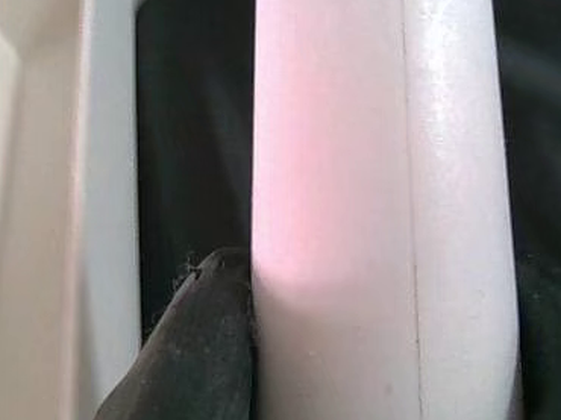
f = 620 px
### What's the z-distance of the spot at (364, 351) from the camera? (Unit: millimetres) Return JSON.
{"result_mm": 68}

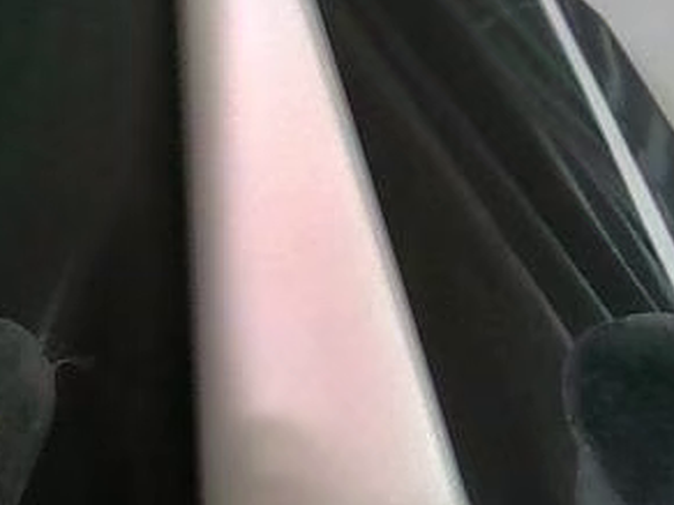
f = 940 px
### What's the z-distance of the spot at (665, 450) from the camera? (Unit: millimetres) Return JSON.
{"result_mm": 87}

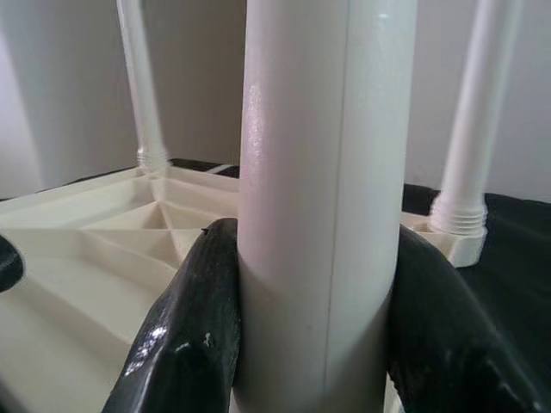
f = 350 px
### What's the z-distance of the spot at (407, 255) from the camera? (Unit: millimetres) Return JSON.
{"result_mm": 69}

